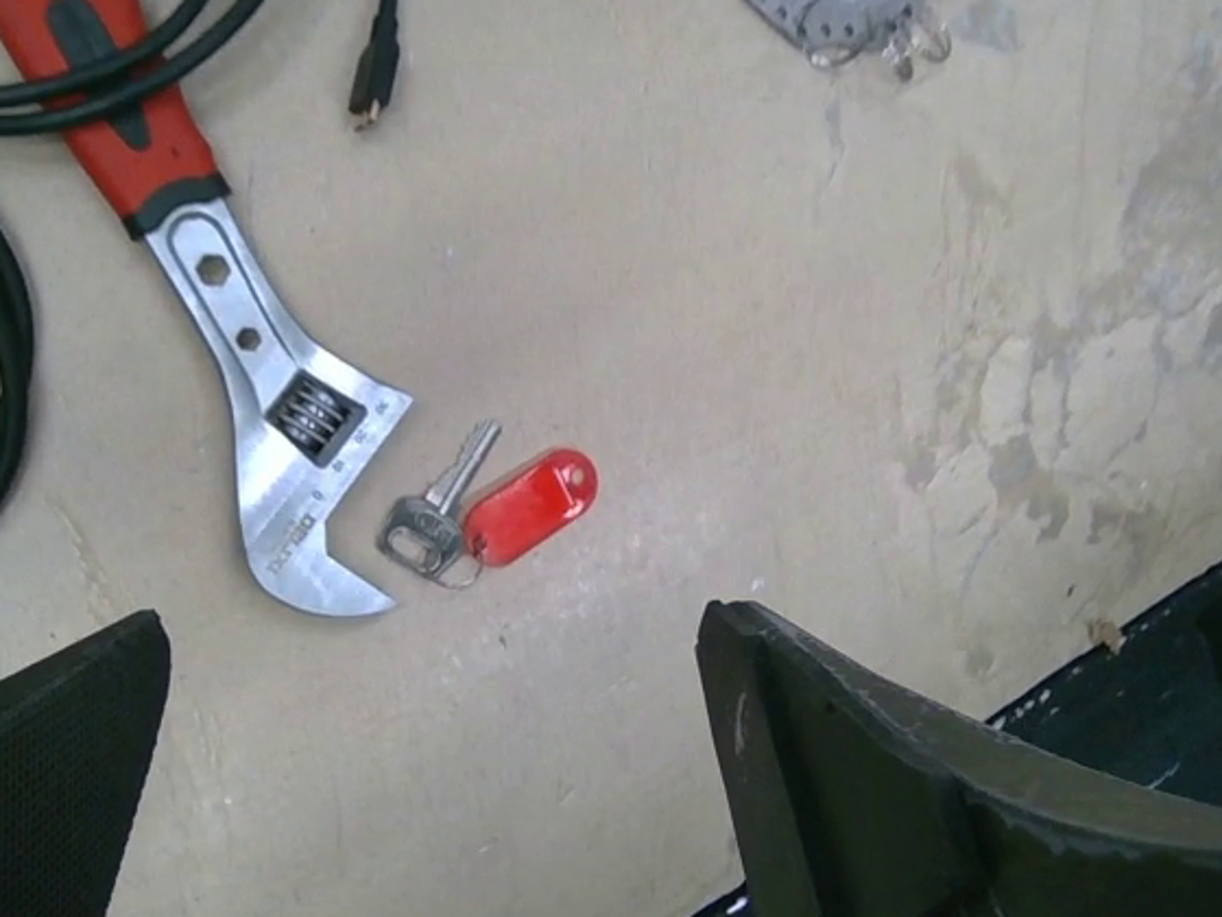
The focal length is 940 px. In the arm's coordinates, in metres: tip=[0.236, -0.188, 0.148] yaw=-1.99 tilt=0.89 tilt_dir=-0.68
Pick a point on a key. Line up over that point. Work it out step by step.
Key: at (424, 536)
Spot straight below the gripper: (334, 552)
Error right in the picture ≈ 0.029 m
Error up in the picture ≈ 0.003 m
Picture right, in the arm's axes = (cos(yaw), sin(yaw)) = (cos(-1.99), sin(-1.99)) = (-0.407, -0.913)
Picture up, in the arm's axes = (-sin(yaw), cos(yaw)) = (0.913, -0.407)
Move = error right × picture right + error up × picture up = 0.029 × (-0.407, -0.913) + 0.003 × (0.913, -0.407) = (-0.009, -0.028) m
Target = tip + move = (0.236, -0.188) + (-0.009, -0.028) = (0.227, -0.216) m
Length of the move = √((-0.009)² + (-0.028)²) = 0.029 m
Lined up before moving (within 0.02 m)? 0.029 ≥ 0.02, so no
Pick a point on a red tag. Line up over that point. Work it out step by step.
Red tag: at (540, 498)
Spot straight below the gripper: (334, 552)
Error right in the picture ≈ 0.066 m
Error up in the picture ≈ 0.015 m
Picture right, in the arm's axes = (cos(yaw), sin(yaw)) = (cos(-1.99), sin(-1.99)) = (-0.407, -0.913)
Picture up, in the arm's axes = (-sin(yaw), cos(yaw)) = (0.913, -0.407)
Move = error right × picture right + error up × picture up = 0.066 × (-0.407, -0.913) + 0.015 × (0.913, -0.407) = (-0.013, -0.066) m
Target = tip + move = (0.236, -0.188) + (-0.013, -0.066) = (0.223, -0.254) m
Length of the move = √((-0.013)² + (-0.066)²) = 0.067 m
Lined up before moving (within 0.02 m)? 0.067 ≥ 0.02, so no
